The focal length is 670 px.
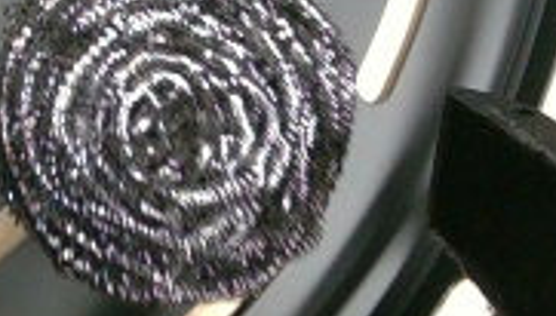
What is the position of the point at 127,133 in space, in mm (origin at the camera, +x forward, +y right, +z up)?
(94, -22, 3)

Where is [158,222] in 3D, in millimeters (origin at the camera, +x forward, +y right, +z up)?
(97, -18, -9)

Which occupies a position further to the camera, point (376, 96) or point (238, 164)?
point (376, 96)

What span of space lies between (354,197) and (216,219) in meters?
0.054

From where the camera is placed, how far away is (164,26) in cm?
9.5

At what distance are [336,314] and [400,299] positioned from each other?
14 millimetres

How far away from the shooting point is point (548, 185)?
8.5 cm

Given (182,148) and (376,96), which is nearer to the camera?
(182,148)

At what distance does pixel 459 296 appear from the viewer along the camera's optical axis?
0.505 feet

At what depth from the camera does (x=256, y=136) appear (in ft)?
0.326

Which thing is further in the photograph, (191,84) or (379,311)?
(379,311)

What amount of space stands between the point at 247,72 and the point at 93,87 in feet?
0.074

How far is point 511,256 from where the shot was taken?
3.63 inches

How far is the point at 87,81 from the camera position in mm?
93

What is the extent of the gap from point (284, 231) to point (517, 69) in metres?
0.080

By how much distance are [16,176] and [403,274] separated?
0.289 ft

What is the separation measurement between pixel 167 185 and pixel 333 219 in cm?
5.7

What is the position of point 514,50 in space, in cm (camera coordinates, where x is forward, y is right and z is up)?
(15.7, 5.1, 2.4)

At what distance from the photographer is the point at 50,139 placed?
0.305ft

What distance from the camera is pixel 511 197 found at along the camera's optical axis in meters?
0.091

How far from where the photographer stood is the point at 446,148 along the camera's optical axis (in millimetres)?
104
